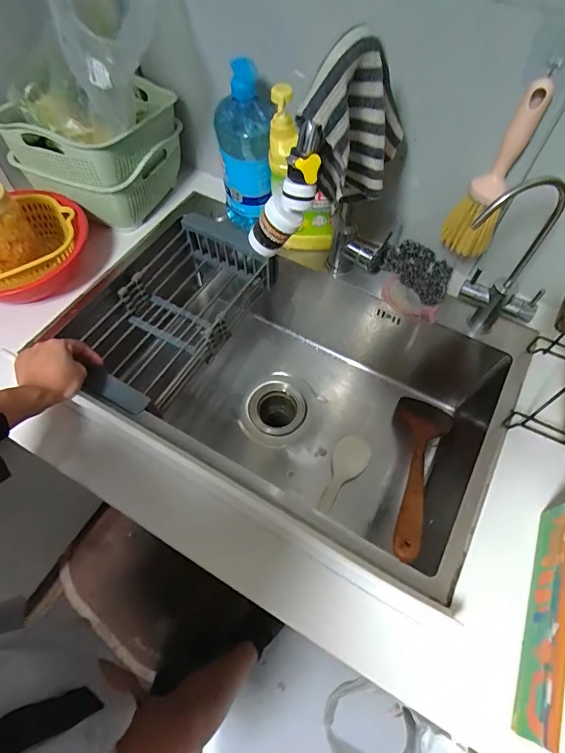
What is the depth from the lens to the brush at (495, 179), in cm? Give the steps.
Edge pixels: (553, 83), (452, 253)
Real size across the view ≈ 25.2 cm
Size in the image = √((553 − 452)² + (253 − 83)²) = 198 px
Focal length ≈ 410 px
Depth = focal length × real size / size in the image = 410 × 25.2 / 198 = 52.2 cm
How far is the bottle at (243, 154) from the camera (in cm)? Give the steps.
Edge pixels: (245, 56), (241, 228)
Real size across the view ≈ 26.9 cm
Size in the image = √((245 − 241)² + (228 − 56)²) = 172 px
Depth = focal length × real size / size in the image = 410 × 26.9 / 172 = 64.1 cm
